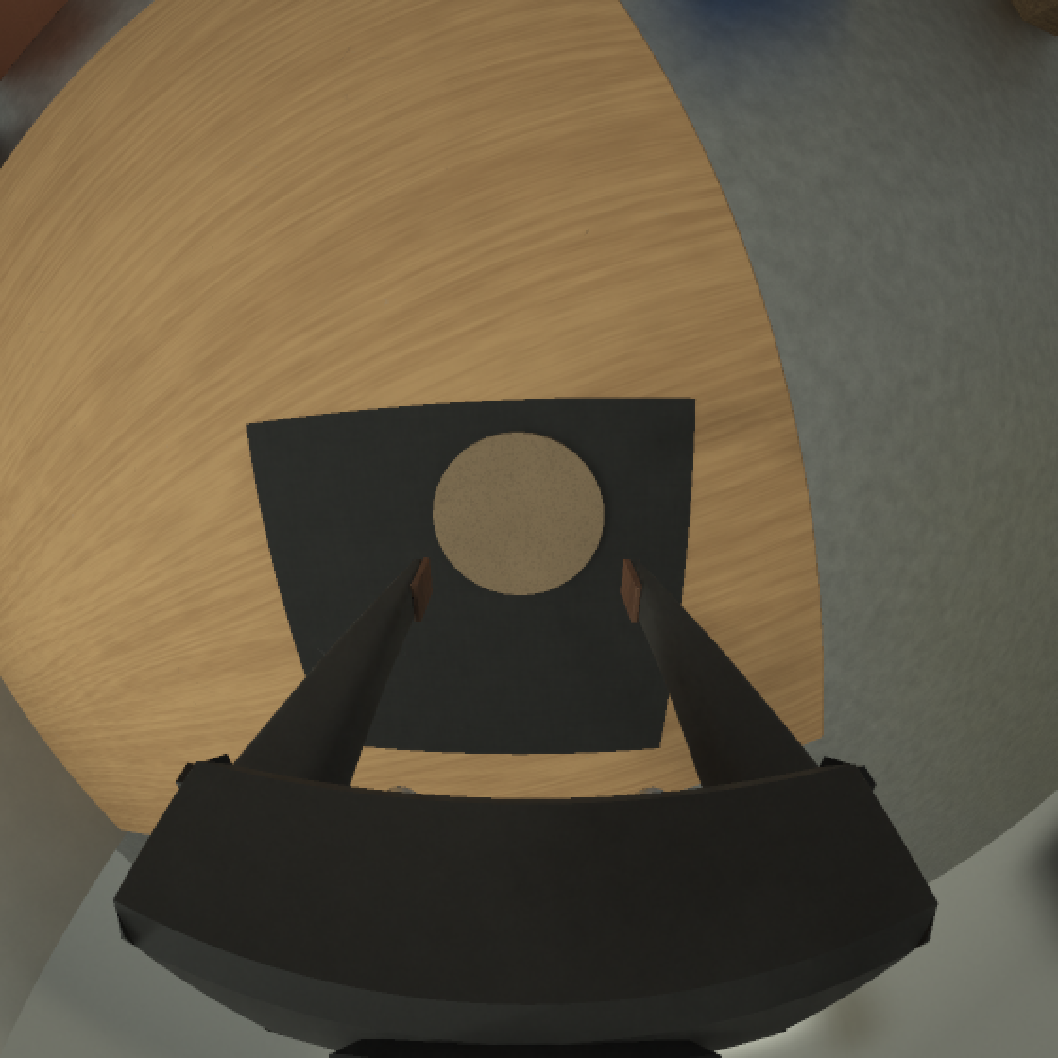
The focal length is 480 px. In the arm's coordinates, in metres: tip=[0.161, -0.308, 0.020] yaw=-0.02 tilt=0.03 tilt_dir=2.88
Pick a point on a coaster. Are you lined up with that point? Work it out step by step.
Coaster: at (518, 512)
Where the gripper would land: (532, 493)
Offset right in the image ≈ -0.008 m
Offset up in the image ≈ -0.011 m
Image right, in the arm's axes = (cos(yaw), sin(yaw)) = (cos(-0.02), sin(-0.02)) = (1.000, -0.020)
Image up, in the arm's axes = (-sin(yaw), cos(yaw)) = (0.020, 1.000)
Move = offset right × image right + offset up × image up = -0.008 × (1.000, -0.020) + (-0.011) × (0.020, 1.000) = (-0.008, -0.011) m
New position = tip + move = (0.161, -0.308) + (-0.008, -0.011) = (0.153, -0.319) m
Distance to move = √((-0.008)² + (-0.011)²) = 0.014 m
Lined up (within 0.02 m)? 0.014 < 0.02, so yes
